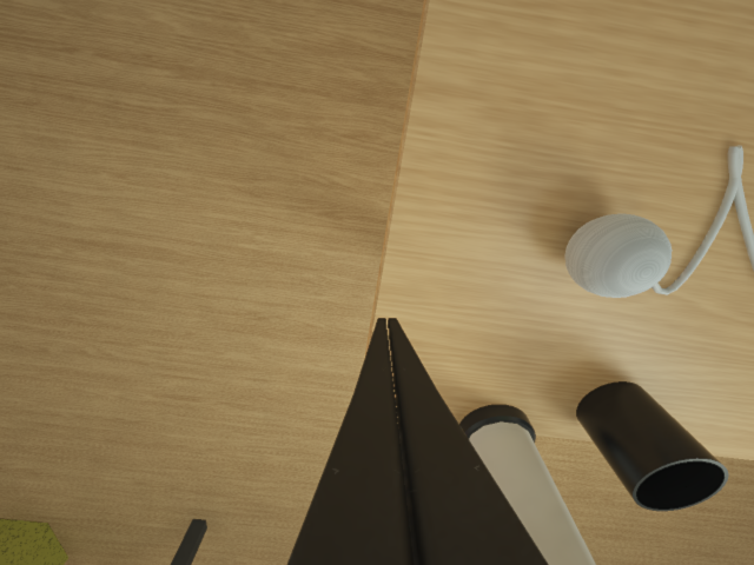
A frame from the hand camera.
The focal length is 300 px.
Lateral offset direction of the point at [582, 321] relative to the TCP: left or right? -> Right
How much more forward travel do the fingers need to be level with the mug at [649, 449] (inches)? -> 1.9 in
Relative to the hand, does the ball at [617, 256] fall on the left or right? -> Right
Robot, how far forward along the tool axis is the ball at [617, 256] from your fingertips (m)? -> 0.066 m
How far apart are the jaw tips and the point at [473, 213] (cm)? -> 15.5 cm
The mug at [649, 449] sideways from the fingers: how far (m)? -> Right by 0.250 m
